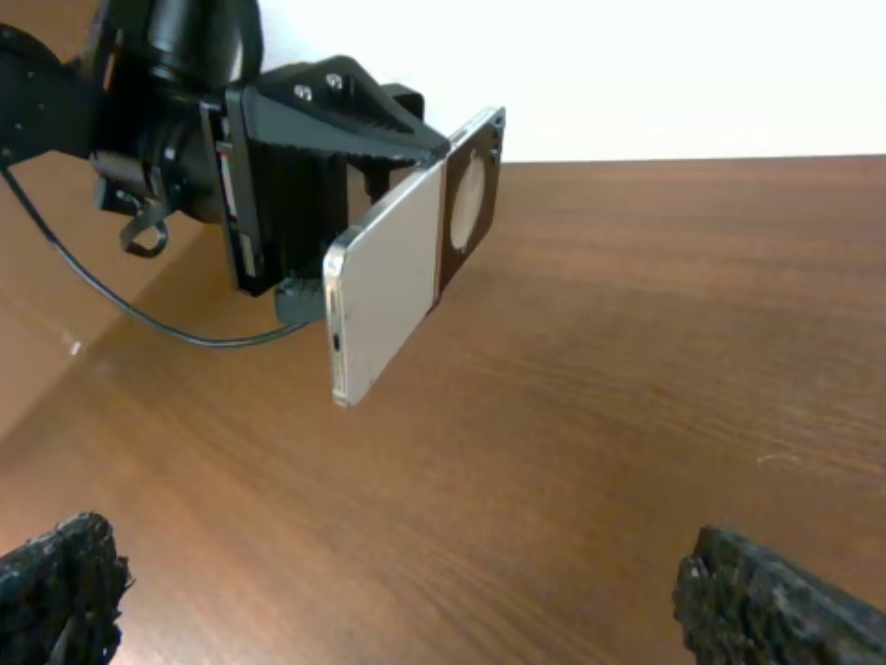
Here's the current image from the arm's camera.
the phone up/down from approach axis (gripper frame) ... up by 1 mm
